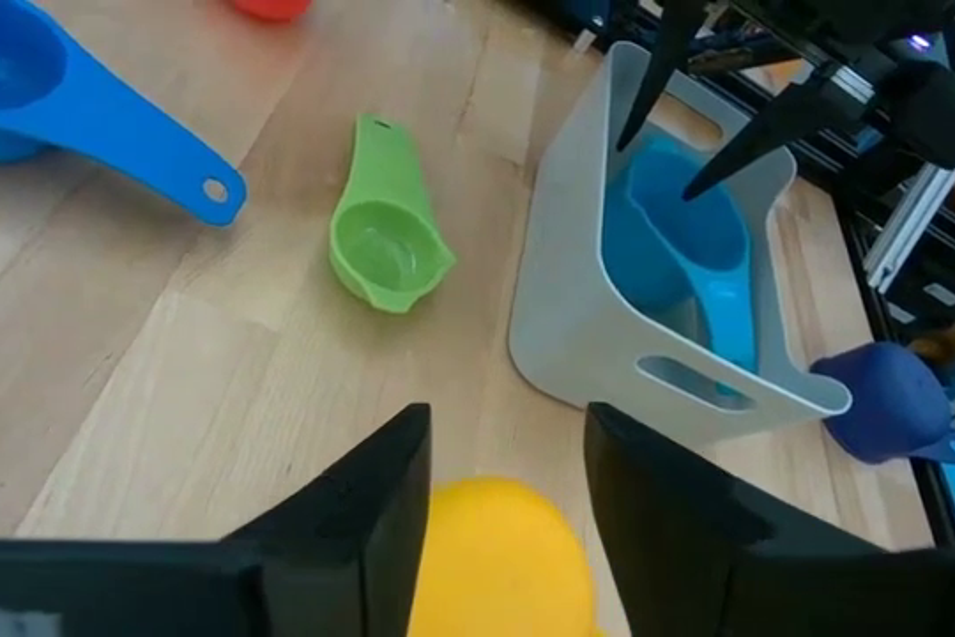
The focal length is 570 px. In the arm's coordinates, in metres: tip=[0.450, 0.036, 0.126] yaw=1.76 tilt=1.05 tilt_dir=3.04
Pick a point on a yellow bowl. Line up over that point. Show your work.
Yellow bowl: pixel (499, 558)
Spot straight below the gripper: (325, 567)
Error right in the image: about 0.044 m
Error up in the image: about -0.002 m
Image right, in the arm's axes = (cos(yaw), sin(yaw)) = (cos(1.76), sin(1.76)) = (-0.188, 0.982)
Image up, in the arm's axes = (-sin(yaw), cos(yaw)) = (-0.982, -0.188)
Move = error right * image right + error up * image up = 0.044 * (-0.188, 0.982) + (-0.002) * (-0.982, -0.188) = (-0.006, 0.044) m
Goal = tip + move = (0.450, 0.036) + (-0.006, 0.044) = (0.444, 0.080) m
Length of the move = sqrt((-0.006)^2 + 0.044^2) = 0.044 m
Lined up before moving (within 0.02 m)? 0.044 >= 0.02, so no
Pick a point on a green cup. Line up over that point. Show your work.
Green cup: pixel (386, 248)
Spot straight below the gripper: (325, 567)
Error right in the image: about 0.005 m
Error up in the image: about 0.139 m
Image right, in the arm's axes = (cos(yaw), sin(yaw)) = (cos(1.76), sin(1.76)) = (-0.188, 0.982)
Image up, in the arm's axes = (-sin(yaw), cos(yaw)) = (-0.982, -0.188)
Move = error right * image right + error up * image up = 0.005 * (-0.188, 0.982) + 0.139 * (-0.982, -0.188) = (-0.137, -0.021) m
Goal = tip + move = (0.450, 0.036) + (-0.137, -0.021) = (0.313, 0.015) m
Length of the move = sqrt((-0.137)^2 + (-0.021)^2) = 0.139 m
Lined up before moving (within 0.02 m)? 0.139 >= 0.02, so no
